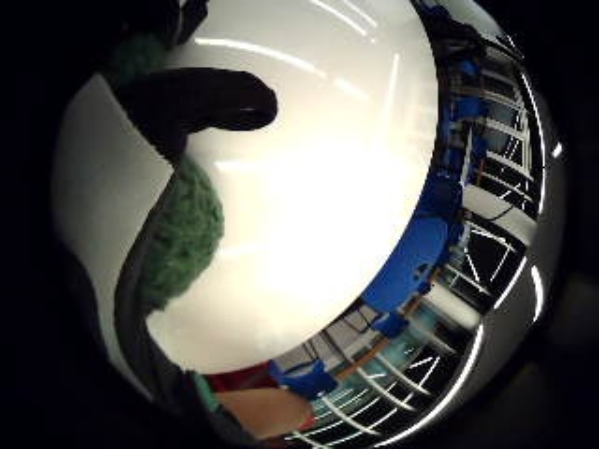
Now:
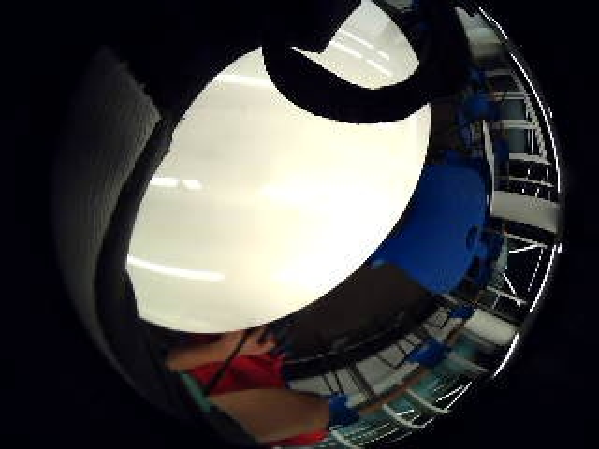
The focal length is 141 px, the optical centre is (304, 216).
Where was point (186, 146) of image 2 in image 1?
[179, 359]
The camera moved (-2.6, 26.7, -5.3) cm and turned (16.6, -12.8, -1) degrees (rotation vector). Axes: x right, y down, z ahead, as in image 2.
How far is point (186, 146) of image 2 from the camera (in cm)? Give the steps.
Match in image 1: (179, 359)
Lens distortion: too large to triangulate
Depth by eye ~ 10.6 cm
